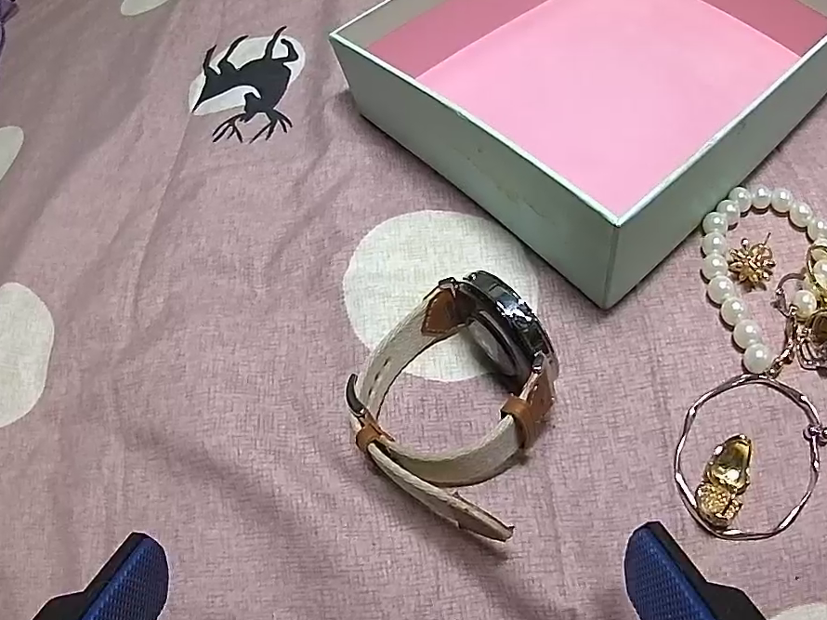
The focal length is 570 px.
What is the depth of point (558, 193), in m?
0.154
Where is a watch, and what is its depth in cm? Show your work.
Pixel: (478, 303)
Opposite edges: (403, 489), (540, 325)
Size in pixels = sqrt((540 - 403)^2 + (489 - 325)^2) = 214 px
Real size: about 5.7 cm
Depth = focal length * real size / size in pixels = 570 * 5.7 / 214 = 15.2 cm
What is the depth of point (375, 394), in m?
0.177
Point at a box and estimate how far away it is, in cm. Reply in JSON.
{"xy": [611, 64], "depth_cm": 22.8}
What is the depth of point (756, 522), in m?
0.144
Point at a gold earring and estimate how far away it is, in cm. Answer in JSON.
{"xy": [725, 475], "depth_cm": 15.0}
